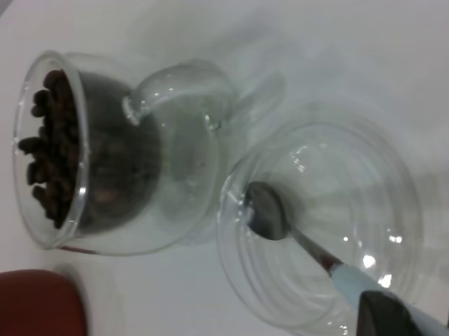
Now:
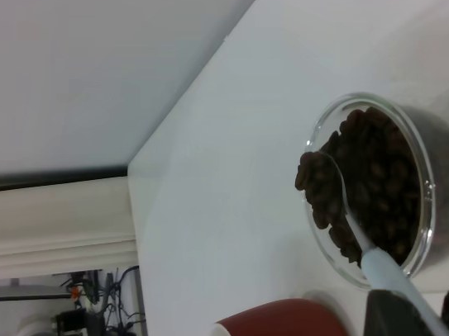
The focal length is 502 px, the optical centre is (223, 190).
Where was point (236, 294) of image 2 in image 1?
[2, 268]
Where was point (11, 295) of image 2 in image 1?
out of view
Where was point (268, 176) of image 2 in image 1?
hidden
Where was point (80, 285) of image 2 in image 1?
out of view
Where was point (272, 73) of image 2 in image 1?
[49, 40]
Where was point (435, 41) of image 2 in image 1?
[165, 28]
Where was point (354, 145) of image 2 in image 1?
[53, 107]
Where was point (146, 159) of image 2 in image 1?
out of view
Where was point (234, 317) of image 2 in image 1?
out of view
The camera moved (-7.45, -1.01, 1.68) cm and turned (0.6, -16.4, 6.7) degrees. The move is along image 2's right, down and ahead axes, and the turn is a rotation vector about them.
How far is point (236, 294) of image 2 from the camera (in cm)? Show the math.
Same point in image 1: (2, 268)
Lens distortion: small
With the camera's turn undone = (2, 268) rotated by (-0.6, 16.4, -6.7) degrees = (167, 283)
Shift in x = 167 - 236 = -69 px
Pixels from centre = 167 - 223 = -56 px
Depth = (focal length × move right - pixels from centre × move ahead) / shift = (502 × (-7.45) - (-56) × 1.68) / (-69) = (-3739.9 - (-94.08)) / (-69) = -3645.82 / (-69) = 52.8 cm
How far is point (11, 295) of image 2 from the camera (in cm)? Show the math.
Same point in image 1: out of view, so can't triangulate
Estimated depth ≈ 166.6 cm
